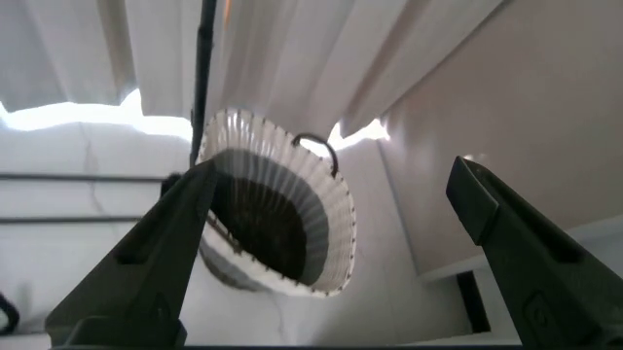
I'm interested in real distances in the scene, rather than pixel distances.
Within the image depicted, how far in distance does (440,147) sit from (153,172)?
3.656ft

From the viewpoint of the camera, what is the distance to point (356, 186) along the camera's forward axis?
4.709 feet

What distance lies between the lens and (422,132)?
4.488ft

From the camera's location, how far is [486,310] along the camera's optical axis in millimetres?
1273

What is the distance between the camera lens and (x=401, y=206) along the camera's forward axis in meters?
1.446

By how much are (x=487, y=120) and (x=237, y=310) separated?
108.8cm

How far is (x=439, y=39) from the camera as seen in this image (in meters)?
1.182

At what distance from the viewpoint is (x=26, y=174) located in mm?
969

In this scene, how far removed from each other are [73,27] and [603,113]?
148.3cm

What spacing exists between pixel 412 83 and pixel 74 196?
1.364m

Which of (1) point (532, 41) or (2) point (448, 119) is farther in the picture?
(2) point (448, 119)

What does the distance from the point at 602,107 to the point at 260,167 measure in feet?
3.200

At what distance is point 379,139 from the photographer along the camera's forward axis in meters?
1.606

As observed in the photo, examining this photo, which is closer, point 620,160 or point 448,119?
point 620,160

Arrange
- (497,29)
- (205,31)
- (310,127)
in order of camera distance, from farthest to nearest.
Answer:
(310,127) → (497,29) → (205,31)

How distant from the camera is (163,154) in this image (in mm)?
1164

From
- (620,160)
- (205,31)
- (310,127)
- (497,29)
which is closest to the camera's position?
(205,31)

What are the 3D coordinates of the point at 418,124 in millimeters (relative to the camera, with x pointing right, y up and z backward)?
(483, 220, -1399)

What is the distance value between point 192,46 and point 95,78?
366 mm

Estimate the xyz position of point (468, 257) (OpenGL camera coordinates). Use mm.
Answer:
(585, -306, -1148)

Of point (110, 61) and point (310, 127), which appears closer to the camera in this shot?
point (110, 61)

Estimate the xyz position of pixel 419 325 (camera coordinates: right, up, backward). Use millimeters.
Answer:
(437, -605, -1245)

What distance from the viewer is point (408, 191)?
141.8 centimetres
